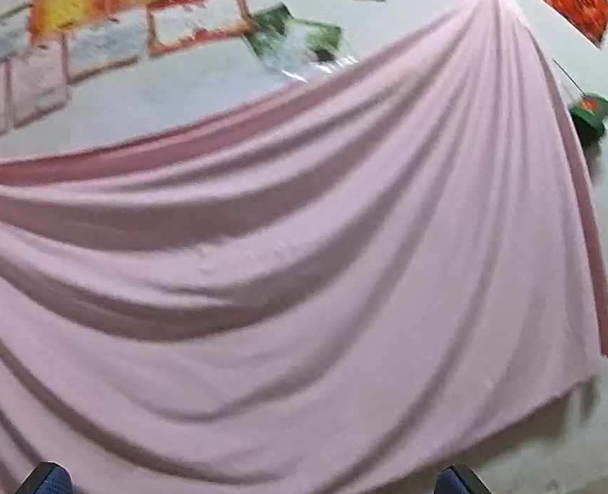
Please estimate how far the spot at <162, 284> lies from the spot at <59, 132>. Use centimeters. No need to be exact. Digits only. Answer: 55
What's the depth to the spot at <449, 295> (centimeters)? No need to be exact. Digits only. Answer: 96
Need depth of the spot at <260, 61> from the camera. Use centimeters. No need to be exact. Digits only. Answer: 107
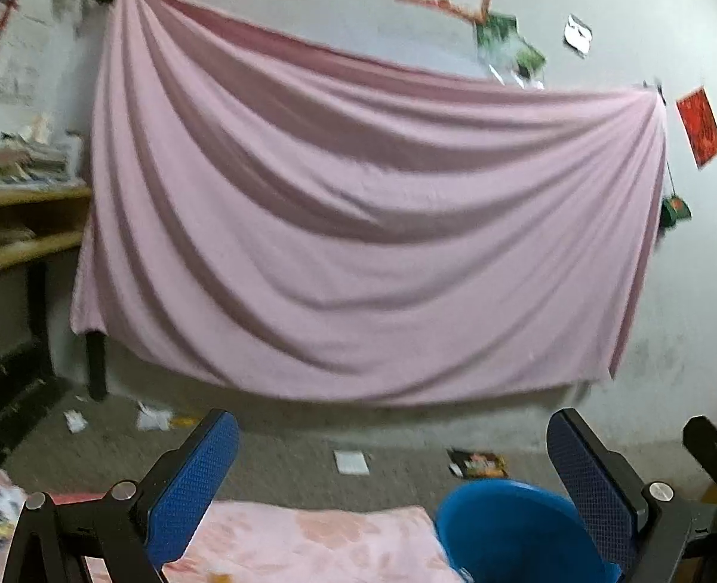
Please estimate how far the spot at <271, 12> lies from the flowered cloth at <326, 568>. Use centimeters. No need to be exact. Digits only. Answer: 121
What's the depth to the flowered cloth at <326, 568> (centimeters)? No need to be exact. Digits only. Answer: 25
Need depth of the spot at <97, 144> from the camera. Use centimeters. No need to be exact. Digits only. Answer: 74
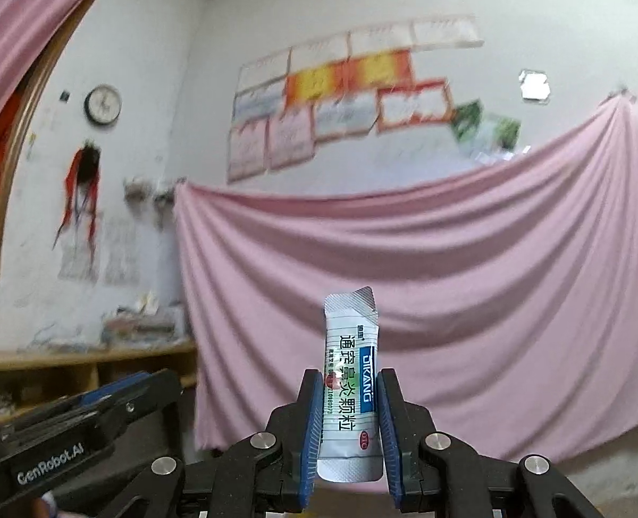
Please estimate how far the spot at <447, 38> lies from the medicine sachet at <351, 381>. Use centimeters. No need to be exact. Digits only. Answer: 145
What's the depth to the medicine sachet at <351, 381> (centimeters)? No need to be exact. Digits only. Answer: 11
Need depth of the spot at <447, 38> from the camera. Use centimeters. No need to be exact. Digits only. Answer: 106
